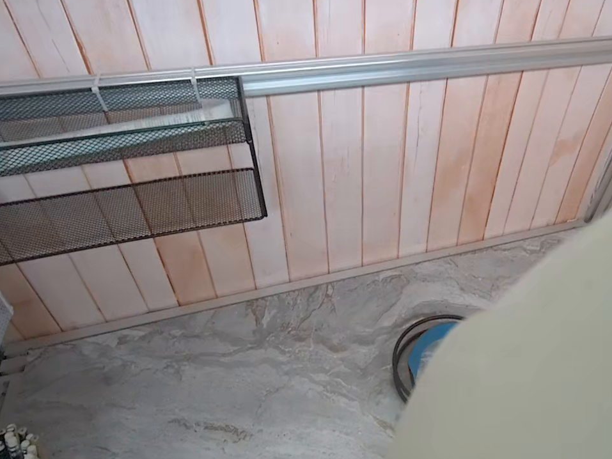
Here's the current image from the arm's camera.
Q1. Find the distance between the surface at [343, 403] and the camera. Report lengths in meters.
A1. about 0.648m

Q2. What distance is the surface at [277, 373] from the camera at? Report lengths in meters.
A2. about 0.696m

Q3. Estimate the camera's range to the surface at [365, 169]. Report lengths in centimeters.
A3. about 74.1cm

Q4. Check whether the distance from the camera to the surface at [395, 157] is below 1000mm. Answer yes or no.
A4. yes

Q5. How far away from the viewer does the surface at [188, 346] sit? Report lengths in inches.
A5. about 29.5in

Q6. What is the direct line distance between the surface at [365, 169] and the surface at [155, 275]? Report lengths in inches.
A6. about 15.5in

